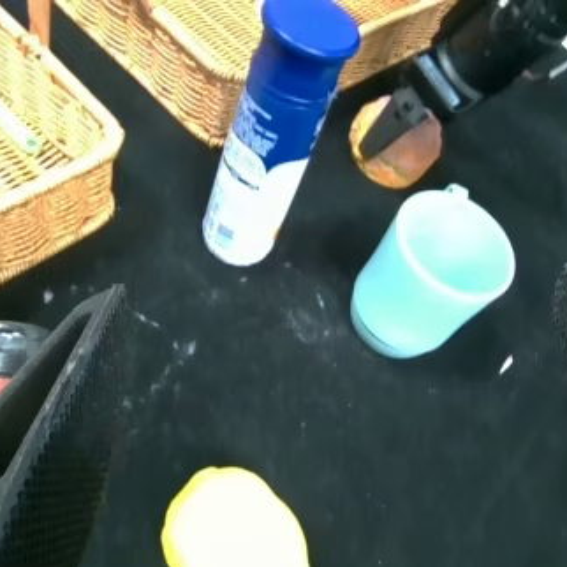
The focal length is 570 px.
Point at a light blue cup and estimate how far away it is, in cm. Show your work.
Location: (432, 305)
Edge pixels: (363, 338), (488, 213)
Apparent size = √((488 − 363)² + (338 − 213)²) = 177 px
Real size ≈ 11.4 cm
Depth = focal length × real size ÷ apparent size = 570 × 11.4 ÷ 177 = 36.7 cm
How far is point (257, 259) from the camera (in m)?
0.399
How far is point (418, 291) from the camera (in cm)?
33.3
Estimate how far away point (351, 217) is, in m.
0.458
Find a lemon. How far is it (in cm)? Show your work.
Location: (235, 548)
Edge pixels: (162, 546), (305, 546)
Apparent size = 305 − 162 = 143 px
Real size ≈ 6.6 cm
Depth = focal length × real size ÷ apparent size = 570 × 6.6 ÷ 143 = 26.3 cm
